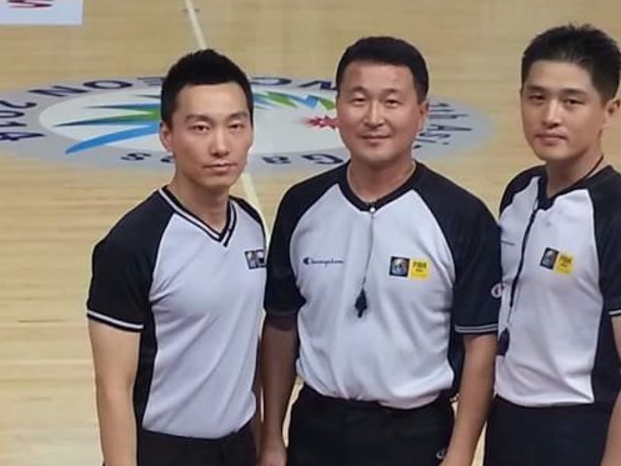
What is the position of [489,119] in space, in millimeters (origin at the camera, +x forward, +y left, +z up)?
(10284, -1220, 775)

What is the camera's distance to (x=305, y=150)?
9.35 m

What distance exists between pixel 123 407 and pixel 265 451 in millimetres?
379

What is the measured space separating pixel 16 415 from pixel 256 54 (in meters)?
7.45

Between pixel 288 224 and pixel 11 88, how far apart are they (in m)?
8.39

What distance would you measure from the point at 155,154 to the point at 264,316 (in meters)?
6.34

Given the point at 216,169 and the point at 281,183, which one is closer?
the point at 216,169

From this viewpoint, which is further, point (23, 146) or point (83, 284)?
point (23, 146)

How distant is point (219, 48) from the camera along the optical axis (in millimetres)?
12515

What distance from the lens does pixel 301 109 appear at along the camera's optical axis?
1047 cm

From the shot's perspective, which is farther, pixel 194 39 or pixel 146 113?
pixel 194 39

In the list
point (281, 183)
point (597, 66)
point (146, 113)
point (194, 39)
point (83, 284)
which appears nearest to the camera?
point (597, 66)

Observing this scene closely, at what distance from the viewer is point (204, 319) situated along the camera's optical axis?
284 cm

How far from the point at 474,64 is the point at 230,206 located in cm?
958

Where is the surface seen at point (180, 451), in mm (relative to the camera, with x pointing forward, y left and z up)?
(2878, 249, -419)

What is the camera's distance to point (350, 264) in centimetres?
289

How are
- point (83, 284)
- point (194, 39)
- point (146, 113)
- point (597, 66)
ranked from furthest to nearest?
point (194, 39), point (146, 113), point (83, 284), point (597, 66)

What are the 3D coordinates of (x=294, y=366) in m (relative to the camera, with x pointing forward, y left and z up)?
(3.06, 0.03, -0.27)

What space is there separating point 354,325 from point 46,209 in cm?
536

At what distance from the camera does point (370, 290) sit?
2885 millimetres

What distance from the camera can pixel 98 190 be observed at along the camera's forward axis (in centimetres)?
842

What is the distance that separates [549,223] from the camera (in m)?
2.80

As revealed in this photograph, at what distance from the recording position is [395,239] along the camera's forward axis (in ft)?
9.41
